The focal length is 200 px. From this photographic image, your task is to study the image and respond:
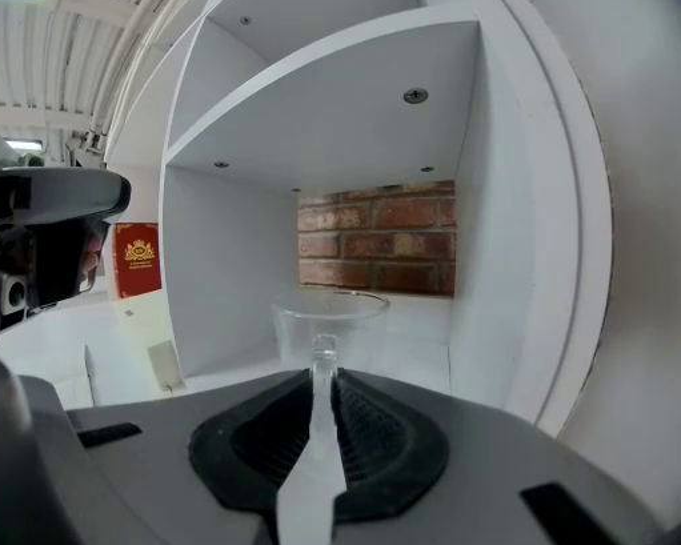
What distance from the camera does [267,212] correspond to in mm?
280

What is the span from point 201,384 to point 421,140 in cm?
32.9

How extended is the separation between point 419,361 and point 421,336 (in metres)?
0.06

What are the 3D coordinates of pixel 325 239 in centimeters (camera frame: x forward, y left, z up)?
(43.4, 3.2, 7.3)

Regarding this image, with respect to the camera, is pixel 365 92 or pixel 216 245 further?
pixel 216 245

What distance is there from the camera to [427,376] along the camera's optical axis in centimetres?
20.7

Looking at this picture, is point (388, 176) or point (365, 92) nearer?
point (365, 92)

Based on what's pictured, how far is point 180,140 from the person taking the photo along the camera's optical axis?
0.421 feet

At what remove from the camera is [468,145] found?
5.02 inches

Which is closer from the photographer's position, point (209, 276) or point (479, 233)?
point (479, 233)

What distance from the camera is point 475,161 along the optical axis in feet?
0.38

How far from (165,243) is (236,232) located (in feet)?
0.30

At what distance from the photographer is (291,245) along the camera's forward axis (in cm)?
33.8

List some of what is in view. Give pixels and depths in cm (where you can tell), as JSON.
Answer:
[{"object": "white shelf", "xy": [223, 265], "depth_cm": 22.2}, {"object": "clear glass cup", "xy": [332, 319]}, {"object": "brick back wall", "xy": [383, 241], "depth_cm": 38.4}]

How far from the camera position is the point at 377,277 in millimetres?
397

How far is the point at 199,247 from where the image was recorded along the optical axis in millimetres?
192

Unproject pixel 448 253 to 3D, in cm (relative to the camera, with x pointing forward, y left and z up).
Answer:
(33.8, -19.3, 3.3)

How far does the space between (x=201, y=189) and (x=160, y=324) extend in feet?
0.64
